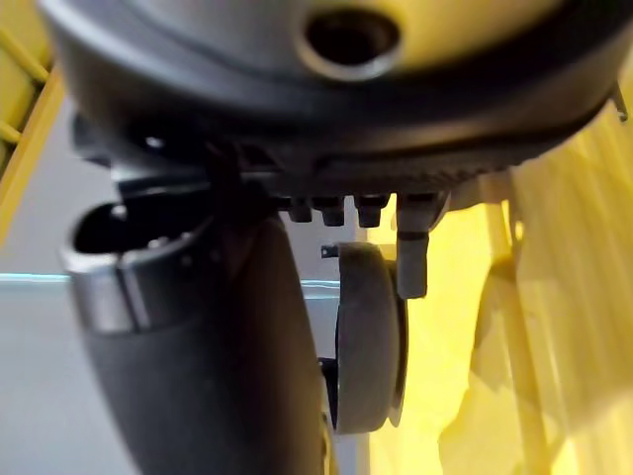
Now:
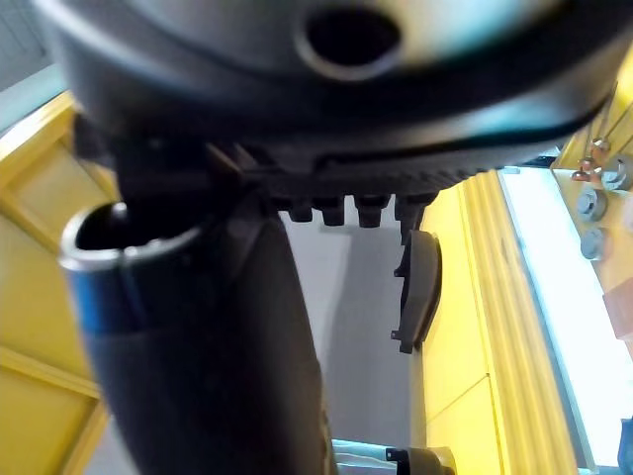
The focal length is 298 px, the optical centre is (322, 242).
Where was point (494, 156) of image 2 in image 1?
on the gripper
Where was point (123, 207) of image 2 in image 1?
on the gripper
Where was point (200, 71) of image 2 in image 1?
moved
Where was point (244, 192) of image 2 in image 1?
on the gripper
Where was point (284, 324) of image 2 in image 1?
on the gripper
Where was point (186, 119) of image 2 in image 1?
on the gripper
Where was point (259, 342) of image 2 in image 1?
on the gripper
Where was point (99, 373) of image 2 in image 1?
on the gripper
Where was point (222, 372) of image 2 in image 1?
on the gripper
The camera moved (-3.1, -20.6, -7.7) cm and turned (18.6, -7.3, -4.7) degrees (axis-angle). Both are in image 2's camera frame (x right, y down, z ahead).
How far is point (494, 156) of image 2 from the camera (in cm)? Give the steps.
Match in image 1: it moves with the camera, so can't triangulate
Depth by eye ≈ 6.1 cm
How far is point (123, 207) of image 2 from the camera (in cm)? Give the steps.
Match in image 1: it moves with the camera, so can't triangulate
Depth by eye ≈ 6.2 cm
